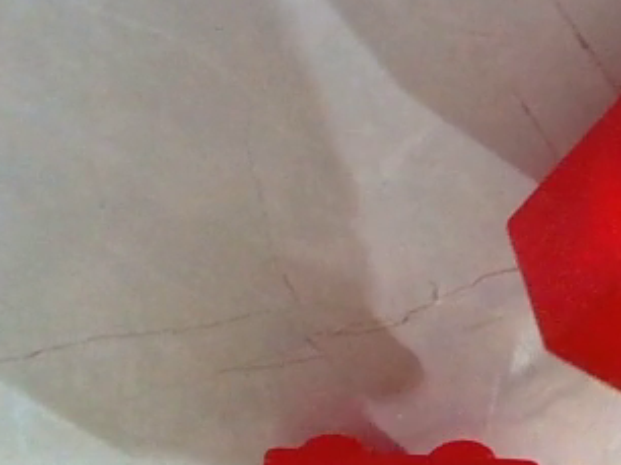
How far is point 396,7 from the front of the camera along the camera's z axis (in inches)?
2.87

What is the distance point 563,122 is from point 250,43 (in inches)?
1.25

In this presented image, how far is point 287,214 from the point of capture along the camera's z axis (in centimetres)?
8.5

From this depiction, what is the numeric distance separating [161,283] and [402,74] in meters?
0.036

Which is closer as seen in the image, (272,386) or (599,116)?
(599,116)

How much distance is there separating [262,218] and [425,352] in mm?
26

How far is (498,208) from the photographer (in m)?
0.084

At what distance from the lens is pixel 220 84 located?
7.8 centimetres

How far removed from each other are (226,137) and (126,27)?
1.4 cm

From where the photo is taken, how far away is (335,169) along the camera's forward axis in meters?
0.082

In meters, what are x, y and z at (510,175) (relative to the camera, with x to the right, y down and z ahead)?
(0.021, -0.006, 0.082)

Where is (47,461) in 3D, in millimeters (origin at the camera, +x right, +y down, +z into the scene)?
(-33, 29, 107)

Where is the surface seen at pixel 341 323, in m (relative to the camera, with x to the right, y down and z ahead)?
(0.004, 0.011, 0.093)

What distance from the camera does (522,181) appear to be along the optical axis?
0.082m

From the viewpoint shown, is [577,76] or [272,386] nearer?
[577,76]

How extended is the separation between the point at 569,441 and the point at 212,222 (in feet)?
0.183

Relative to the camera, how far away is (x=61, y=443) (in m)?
0.105

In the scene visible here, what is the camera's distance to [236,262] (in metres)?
0.089

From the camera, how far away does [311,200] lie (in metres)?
0.084
